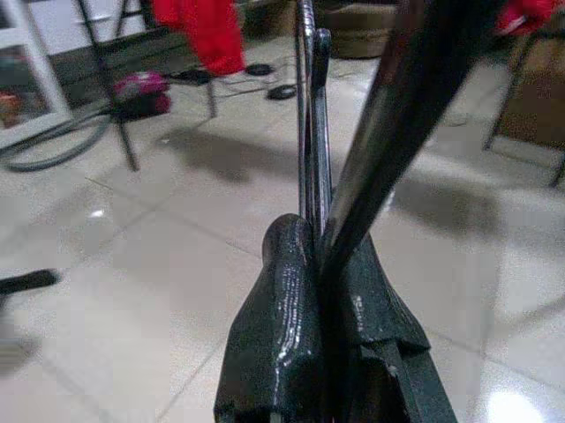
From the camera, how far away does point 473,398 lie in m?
0.785

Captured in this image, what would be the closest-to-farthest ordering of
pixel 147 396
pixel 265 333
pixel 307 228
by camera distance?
pixel 265 333
pixel 307 228
pixel 147 396

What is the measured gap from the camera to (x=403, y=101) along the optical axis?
6.4cm

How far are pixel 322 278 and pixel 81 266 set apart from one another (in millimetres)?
1228

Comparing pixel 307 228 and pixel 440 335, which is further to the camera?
pixel 440 335

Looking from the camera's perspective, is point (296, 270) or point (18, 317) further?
point (18, 317)

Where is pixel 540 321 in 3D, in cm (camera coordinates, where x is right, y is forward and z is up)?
(66.0, 92.5, -28.7)

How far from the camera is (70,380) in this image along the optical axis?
841mm

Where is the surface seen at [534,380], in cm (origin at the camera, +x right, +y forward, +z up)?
(56.5, 81.2, -38.6)

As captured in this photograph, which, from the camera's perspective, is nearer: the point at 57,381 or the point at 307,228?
the point at 307,228

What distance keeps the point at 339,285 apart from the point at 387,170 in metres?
0.024

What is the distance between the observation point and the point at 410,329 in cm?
6.6

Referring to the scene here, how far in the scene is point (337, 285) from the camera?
0.067 m

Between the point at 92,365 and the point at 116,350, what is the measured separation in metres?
0.059

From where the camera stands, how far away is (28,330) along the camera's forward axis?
3.079 feet

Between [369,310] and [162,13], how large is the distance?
1034mm

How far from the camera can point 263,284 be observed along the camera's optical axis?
0.073m

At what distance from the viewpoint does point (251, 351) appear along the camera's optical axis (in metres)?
0.062

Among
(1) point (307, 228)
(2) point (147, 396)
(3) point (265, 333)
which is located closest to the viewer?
(3) point (265, 333)

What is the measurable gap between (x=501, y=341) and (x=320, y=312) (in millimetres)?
1020

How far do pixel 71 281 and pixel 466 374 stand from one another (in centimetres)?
109.3

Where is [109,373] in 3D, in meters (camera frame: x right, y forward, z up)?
(-0.421, 0.848, -0.388)

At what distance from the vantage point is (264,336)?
0.061 metres
